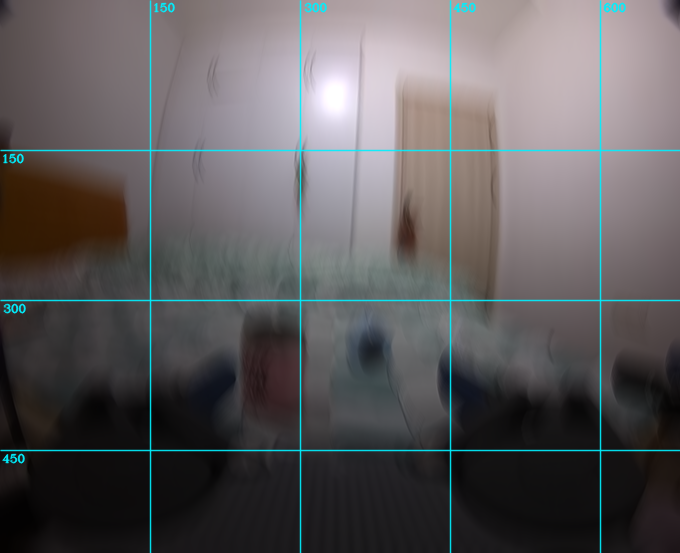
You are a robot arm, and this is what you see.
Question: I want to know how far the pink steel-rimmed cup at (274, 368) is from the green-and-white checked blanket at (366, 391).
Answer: 0.16 meters

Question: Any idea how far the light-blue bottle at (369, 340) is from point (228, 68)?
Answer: 2.78 meters

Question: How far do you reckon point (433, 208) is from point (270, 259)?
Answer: 1.55 meters

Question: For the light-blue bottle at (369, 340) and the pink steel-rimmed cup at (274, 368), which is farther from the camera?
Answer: The light-blue bottle

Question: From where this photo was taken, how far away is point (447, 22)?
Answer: 1.94 meters

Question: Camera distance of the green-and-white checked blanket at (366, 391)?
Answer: 0.44 meters

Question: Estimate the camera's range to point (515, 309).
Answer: 2.19 meters

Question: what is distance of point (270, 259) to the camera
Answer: 1.32 meters

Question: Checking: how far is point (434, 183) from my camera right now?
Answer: 2.36 meters

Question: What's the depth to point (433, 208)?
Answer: 2.38 meters

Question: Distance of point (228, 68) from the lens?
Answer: 2.20 meters

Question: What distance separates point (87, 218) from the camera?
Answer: 1.43 meters

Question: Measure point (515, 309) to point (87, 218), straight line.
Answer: 3.03 meters

